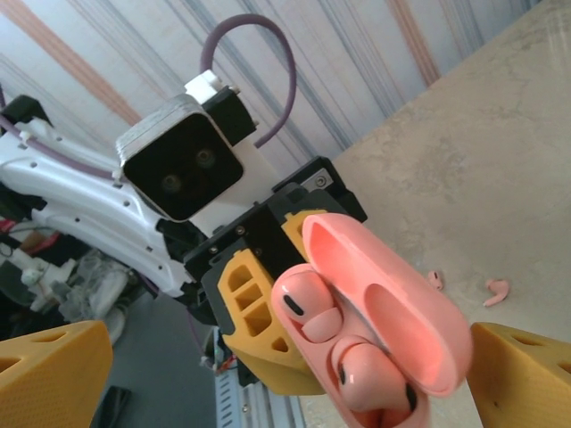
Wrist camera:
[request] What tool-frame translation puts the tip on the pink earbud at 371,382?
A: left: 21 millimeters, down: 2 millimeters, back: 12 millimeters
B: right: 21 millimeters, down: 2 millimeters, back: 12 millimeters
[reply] B: right: 21 millimeters, down: 2 millimeters, back: 12 millimeters
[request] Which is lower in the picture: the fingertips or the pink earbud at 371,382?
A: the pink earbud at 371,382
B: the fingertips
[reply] A: the pink earbud at 371,382
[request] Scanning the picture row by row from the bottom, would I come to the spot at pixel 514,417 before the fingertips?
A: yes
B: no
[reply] A: yes
